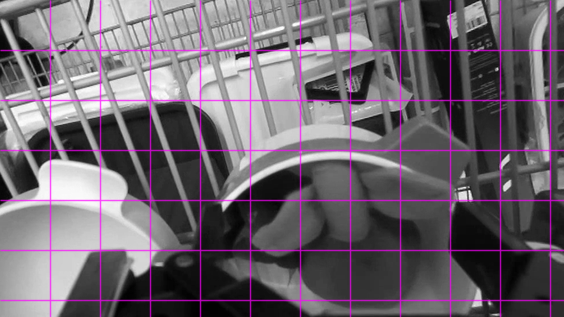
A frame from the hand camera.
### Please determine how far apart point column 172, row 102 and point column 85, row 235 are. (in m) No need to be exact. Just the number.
0.38

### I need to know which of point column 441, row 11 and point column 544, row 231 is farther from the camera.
point column 441, row 11

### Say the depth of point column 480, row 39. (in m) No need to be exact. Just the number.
0.65

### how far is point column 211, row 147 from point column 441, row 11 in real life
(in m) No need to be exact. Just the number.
0.40

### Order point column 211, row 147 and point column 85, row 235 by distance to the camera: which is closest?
point column 85, row 235

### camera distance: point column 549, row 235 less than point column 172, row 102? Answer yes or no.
Yes.

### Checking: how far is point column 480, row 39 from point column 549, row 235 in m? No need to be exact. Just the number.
0.52

